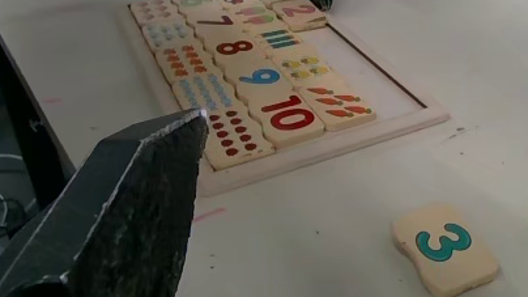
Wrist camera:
1. the tile @ 452,262 broader than 6.7 cm
No
